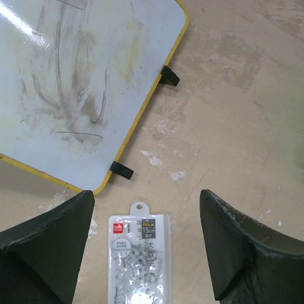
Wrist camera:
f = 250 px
So how far away from us is the packet located at (141, 254) in this picture? Roughly is fine. Reply in plain English.
The camera sees the packet located at (141, 254) at a depth of 32 cm.
How far are the packet located at (141, 254) and point (125, 234) from each other? Roughly is fine. Reply in plain English.
A straight line from the packet located at (141, 254) to point (125, 234) would be 3 cm long.
How far off is point (49, 175) from whoever took this picture? Roughly is fine. Reply in plain English.
In camera coordinates, point (49, 175) has a depth of 27 cm.
